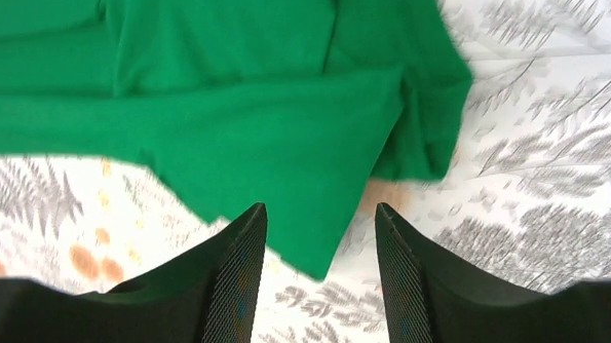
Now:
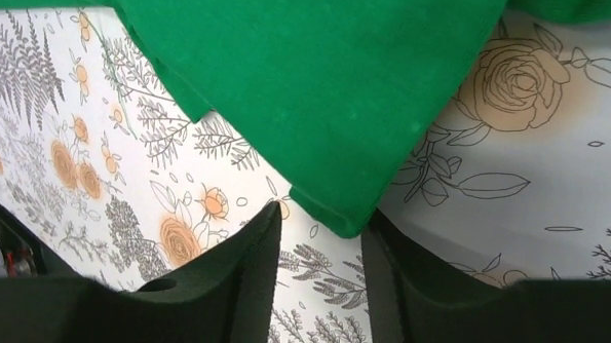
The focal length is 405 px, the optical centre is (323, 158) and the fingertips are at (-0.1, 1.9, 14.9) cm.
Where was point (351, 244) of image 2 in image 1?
[319, 281]
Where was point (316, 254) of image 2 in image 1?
[299, 290]
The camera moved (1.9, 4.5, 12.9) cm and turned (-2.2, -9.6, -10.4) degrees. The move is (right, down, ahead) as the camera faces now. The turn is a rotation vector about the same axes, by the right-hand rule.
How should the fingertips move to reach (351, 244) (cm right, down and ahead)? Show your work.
Match in image 1: (319, 281)
Lens distortion: small
With the camera's turn undone = (319, 281) rotated by (2.2, 9.6, 10.4) degrees = (366, 269)
Shift in y = 269 − 244 = 25 px
Pixels from centre = 269 − 158 = 111 px
Depth = (focal length × move down − pixels from centre × move ahead) / shift = (405 × 4.5 − 111 × 12.9) / 25 = (1822.5 − 1431.9) / 25 = 390.6 / 25 = 15.6 cm
Right of the camera = (x − centre x) × depth / focal length = (351 − 323) × 15.6 / 405 = 1.1 cm
Down from the camera = (y − centre y) × depth / focal length = (244 − 158) × 15.6 / 405 = 3.3 cm
From the fingertips = (right, down, depth) − fingertips = (1.1, 3.3, 15.6) − (-0.1, 1.9, 14.9) = (1.2, 1.4, 0.7) cm
Between the fingers? maybe
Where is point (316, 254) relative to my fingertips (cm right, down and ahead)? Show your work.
Match in image 1: (299, 290)
Lens distortion: small
With the camera's turn undone = (299, 290) rotated by (2.2, 9.6, 10.4) degrees = (345, 273)
Shift in x = 345 − 316 = 29 px
Pixels from centre = 345 − 323 = 22 px
Depth = (focal length × move right − pixels from centre × move ahead) / shift = (405 × 1.9 − 22 × 12.9) / 29 = (769.5 − 283.8) / 29 = 485.7 / 29 = 16.7 cm
Right of the camera = (x − centre x) × depth / focal length = (316 − 323) × 16.7 / 405 = -0.3 cm
Down from the camera = (y − centre y) × depth / focal length = (254 − 158) × 16.7 / 405 = 4.0 cm
From the fingertips = (right, down, depth) − fingertips = (-0.3, 4.0, 16.7) − (-0.1, 1.9, 14.9) = (-0.2, 2.1, 1.8) cm
Between the fingers? no
